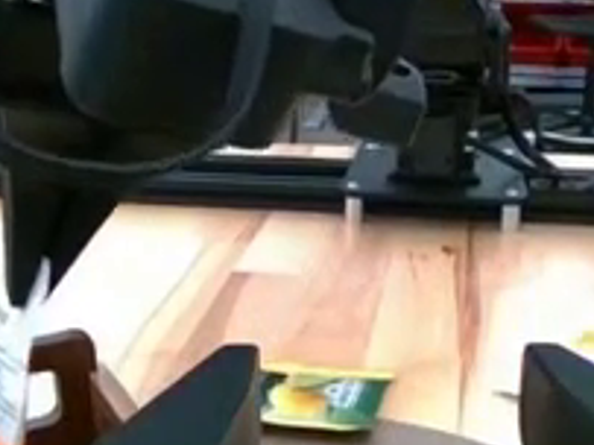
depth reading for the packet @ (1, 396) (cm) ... 27.8
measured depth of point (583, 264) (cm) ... 57.7
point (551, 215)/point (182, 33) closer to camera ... point (182, 33)
